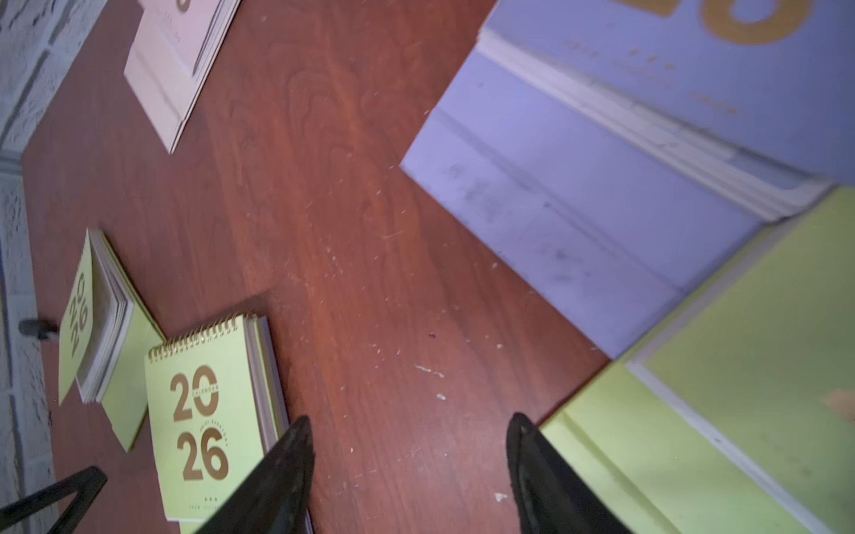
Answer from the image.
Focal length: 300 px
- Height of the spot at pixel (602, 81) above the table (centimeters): 1.6
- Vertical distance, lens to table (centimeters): 16.9
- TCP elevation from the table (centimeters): 8.2
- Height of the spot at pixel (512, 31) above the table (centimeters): 1.5
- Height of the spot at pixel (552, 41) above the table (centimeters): 1.5
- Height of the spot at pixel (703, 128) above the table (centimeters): 1.9
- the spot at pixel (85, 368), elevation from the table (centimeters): 2.4
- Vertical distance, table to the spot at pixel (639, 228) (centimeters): 0.0
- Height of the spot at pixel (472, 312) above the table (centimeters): 0.0
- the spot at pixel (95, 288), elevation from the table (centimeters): 2.0
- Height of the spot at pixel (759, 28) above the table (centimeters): 1.8
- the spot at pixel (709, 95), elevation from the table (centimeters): 1.9
